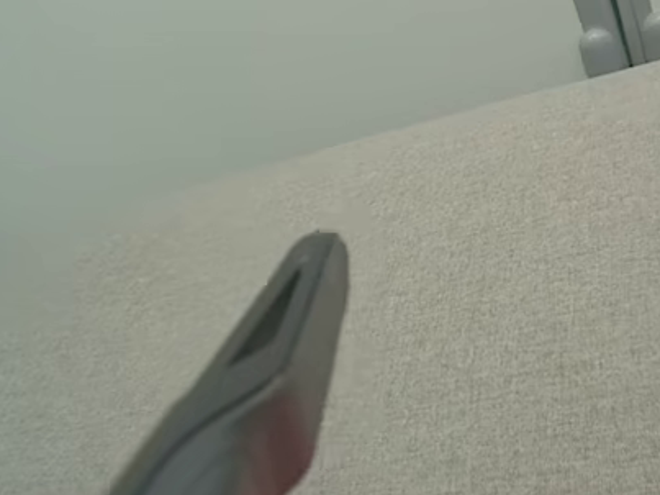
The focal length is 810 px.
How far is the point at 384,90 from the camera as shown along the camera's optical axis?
91.3cm

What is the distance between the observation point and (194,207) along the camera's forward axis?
1.840 feet

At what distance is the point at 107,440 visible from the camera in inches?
15.68

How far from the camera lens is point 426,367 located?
0.333 meters

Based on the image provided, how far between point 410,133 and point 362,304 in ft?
0.550

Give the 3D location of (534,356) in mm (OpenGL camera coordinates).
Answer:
(79, -42, -308)

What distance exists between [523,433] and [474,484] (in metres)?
0.025

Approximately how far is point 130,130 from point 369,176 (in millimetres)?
623

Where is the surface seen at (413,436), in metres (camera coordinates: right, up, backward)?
(0.032, -0.071, -0.309)

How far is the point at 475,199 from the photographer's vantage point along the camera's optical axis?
1.348 feet

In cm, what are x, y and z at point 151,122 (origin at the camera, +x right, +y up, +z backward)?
(-21.4, 15.5, -102.7)

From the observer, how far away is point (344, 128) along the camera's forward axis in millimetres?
953

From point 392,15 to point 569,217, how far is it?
1.793ft

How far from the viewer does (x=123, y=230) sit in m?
0.588

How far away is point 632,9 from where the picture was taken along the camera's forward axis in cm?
77.9

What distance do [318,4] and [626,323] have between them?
65.2 cm

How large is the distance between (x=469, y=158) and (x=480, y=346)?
0.156 m

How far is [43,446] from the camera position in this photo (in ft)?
1.378
